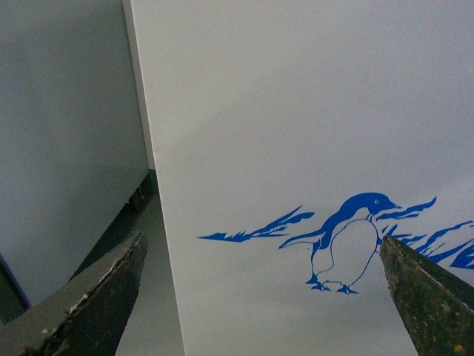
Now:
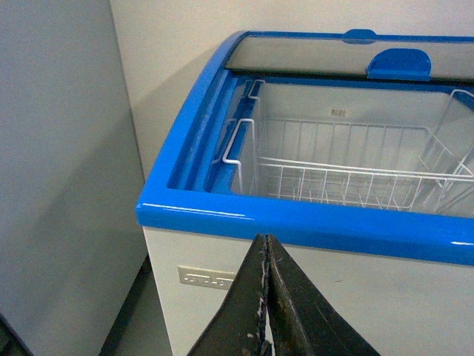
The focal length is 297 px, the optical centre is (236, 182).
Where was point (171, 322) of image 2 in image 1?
[179, 287]
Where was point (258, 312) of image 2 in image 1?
on the gripper
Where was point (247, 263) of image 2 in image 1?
on the gripper
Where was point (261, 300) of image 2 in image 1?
on the gripper
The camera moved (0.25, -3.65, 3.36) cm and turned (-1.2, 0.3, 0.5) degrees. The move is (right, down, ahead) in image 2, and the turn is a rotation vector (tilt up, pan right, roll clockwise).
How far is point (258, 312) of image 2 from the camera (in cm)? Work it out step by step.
Match in image 1: it moves with the camera, so can't triangulate
Depth ≈ 6.5 cm
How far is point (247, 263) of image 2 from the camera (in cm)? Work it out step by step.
Match in image 1: it moves with the camera, so can't triangulate
Depth ≈ 8.2 cm
